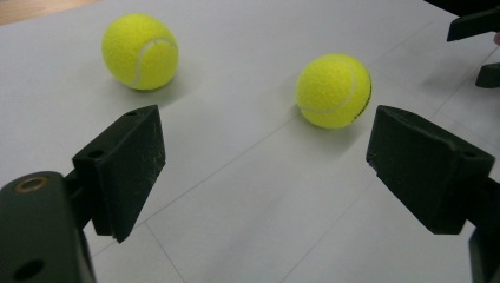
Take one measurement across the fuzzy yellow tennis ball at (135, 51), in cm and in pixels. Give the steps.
Physical size: about 6.2 cm
Opposite edges: (102, 51), (177, 51)
Size in pixels = 177 - 102 = 75 px
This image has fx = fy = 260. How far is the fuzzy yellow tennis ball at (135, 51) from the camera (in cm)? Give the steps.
Depth = focal length * physical size / size in pixels = 260 * 6.2 / 75 = 21.5 cm
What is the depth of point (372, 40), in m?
0.352
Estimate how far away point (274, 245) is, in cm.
17.6
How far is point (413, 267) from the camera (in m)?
0.180
